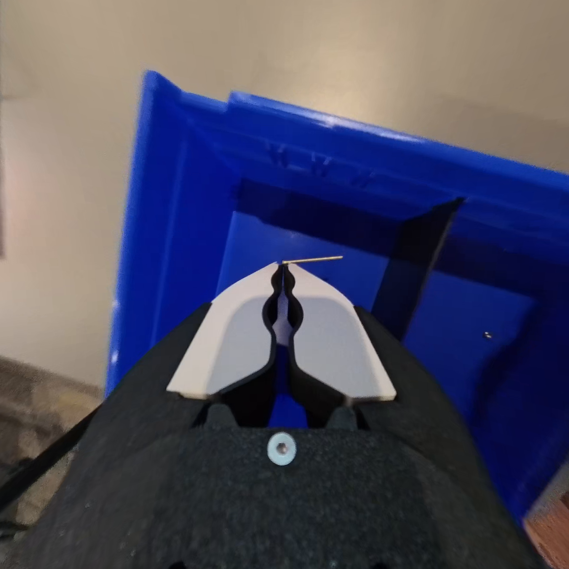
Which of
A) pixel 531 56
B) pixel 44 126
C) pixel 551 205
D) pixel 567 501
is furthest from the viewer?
pixel 567 501

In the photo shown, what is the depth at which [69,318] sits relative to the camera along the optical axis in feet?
0.799

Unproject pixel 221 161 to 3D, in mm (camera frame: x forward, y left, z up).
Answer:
(160, 42, 83)

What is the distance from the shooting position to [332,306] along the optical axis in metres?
0.094

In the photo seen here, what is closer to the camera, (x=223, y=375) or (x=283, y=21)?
(x=223, y=375)

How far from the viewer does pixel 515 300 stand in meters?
0.191

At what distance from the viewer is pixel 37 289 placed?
0.240m

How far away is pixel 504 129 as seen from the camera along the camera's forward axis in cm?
17.0

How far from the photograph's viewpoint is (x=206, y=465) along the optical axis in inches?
1.83

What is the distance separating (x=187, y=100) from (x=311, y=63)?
125 millimetres

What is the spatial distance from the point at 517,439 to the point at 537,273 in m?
0.130

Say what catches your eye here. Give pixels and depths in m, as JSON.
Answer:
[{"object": "thin brass-coloured screw", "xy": [314, 260], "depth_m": 0.154}, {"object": "black divider", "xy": [412, 265], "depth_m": 0.145}, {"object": "blue bin", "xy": [184, 191], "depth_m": 0.133}, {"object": "tiny nut", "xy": [487, 335], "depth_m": 0.199}]

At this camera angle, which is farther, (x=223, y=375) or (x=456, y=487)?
(x=223, y=375)

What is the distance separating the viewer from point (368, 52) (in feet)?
0.554

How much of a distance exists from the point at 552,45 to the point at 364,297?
205mm

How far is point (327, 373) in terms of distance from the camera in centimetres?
6.9

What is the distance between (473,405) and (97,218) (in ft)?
1.243

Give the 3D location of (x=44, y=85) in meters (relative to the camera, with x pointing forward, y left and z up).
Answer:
(0.197, 0.198, 0.164)
